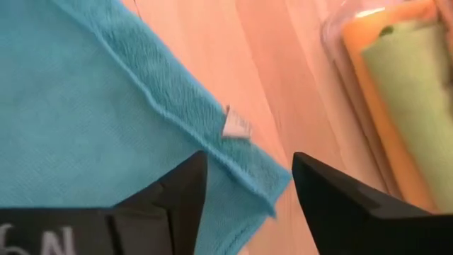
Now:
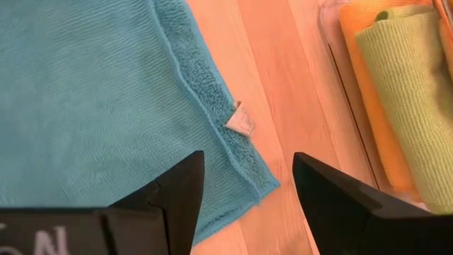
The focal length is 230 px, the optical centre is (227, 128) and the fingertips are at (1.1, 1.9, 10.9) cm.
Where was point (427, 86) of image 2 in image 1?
[440, 100]
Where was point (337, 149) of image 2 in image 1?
[347, 165]
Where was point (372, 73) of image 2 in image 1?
[380, 88]
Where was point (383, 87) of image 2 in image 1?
[393, 102]
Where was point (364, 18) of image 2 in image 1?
[368, 34]
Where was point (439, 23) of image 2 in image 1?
[447, 37]
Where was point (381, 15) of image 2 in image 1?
[385, 30]
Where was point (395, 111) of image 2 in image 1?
[407, 126]
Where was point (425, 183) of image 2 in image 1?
[447, 202]
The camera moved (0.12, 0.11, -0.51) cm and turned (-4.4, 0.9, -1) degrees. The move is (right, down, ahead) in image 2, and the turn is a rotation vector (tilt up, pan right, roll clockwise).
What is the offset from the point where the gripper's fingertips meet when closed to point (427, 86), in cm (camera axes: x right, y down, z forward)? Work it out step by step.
Same point in image 1: (440, 100)
Lens distortion: small
Without the rotation = (440, 100) rotated by (4.4, -0.9, 1) degrees = (436, 86)
Shift in x = 436 − 427 = 9 px, too small to triangulate
Depth by eye ≈ 15.5 cm
Right of the camera ≈ 13.7 cm
Down from the camera ≈ -2.9 cm
From the fingertips = (right, down, depth) − fingertips = (13.7, -2.9, 15.5) − (1.1, 1.9, 10.9) = (12.6, -4.8, 4.6) cm
Is that point where the fingertips would close? no
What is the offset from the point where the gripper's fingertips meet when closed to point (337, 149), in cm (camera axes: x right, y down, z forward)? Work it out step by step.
Same point in image 1: (347, 165)
Lens distortion: small
Without the rotation = (347, 165) rotated by (4.4, -0.9, 1) degrees = (341, 149)
Shift in x = 341 − 337 = 4 px, too small to triangulate
Depth by eye ≈ 18.7 cm
Right of the camera = (x − centre x) × depth / focal length = (337 − 227) × 18.7 / 230 = 8.9 cm
Down from the camera = (y − centre y) × depth / focal length = (149 − 128) × 18.7 / 230 = 1.7 cm
From the fingertips = (right, down, depth) − fingertips = (8.9, 1.7, 18.7) − (1.1, 1.9, 10.9) = (7.8, -0.2, 7.8) cm
Is that point where the fingertips would close? no
